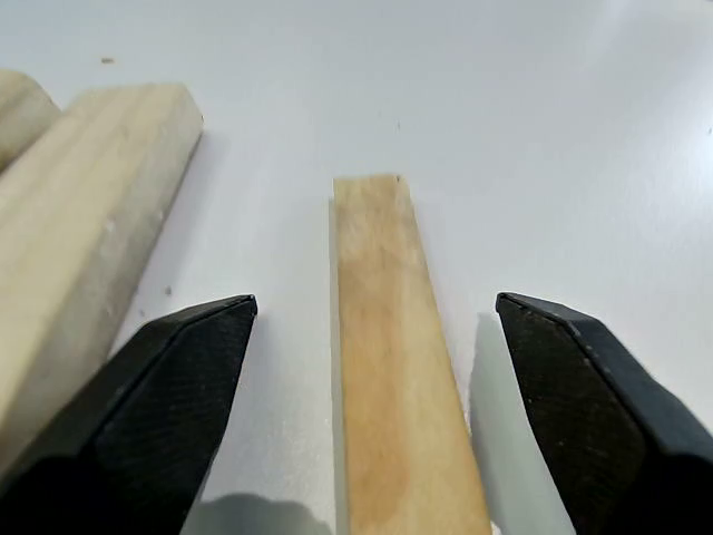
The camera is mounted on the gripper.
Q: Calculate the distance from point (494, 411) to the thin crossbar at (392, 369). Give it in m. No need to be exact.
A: 0.03
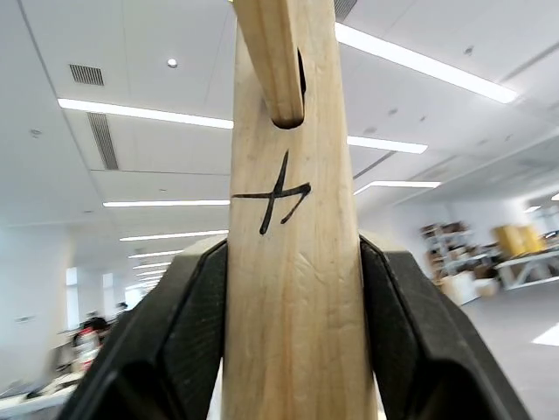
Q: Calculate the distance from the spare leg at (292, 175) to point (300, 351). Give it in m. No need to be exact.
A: 0.05
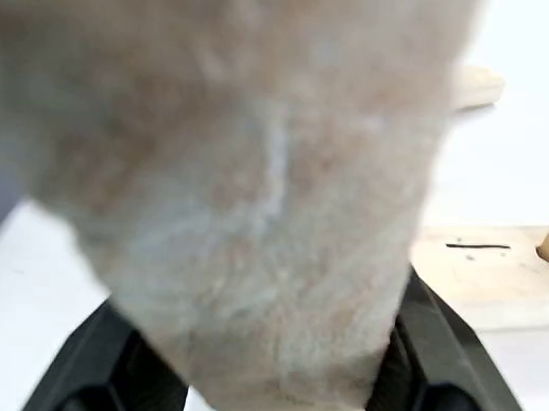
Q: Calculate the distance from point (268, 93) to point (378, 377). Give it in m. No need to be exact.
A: 0.06
